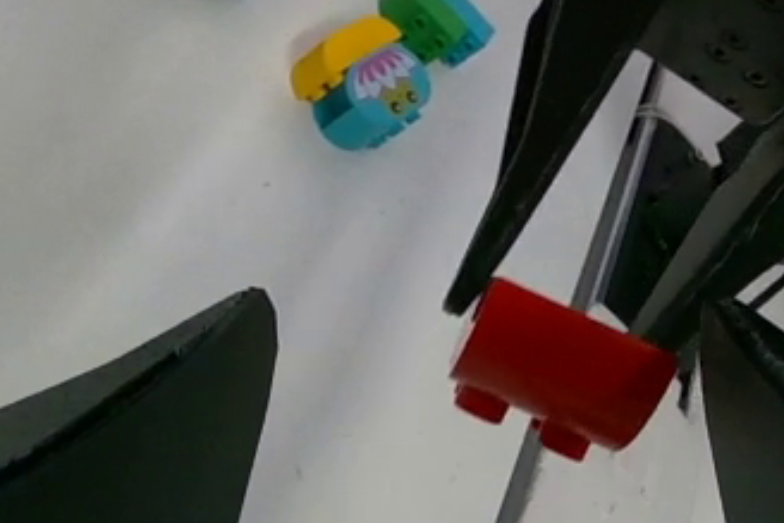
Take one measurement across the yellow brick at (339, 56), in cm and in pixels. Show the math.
True span ≈ 6.5 cm
Edge pixels: (294, 89), (389, 20)
Span in the image = √((389 - 294)² + (89 - 20)²) = 117 px
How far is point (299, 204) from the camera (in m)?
0.464
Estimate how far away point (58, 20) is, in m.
0.407
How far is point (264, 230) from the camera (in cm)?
44.3
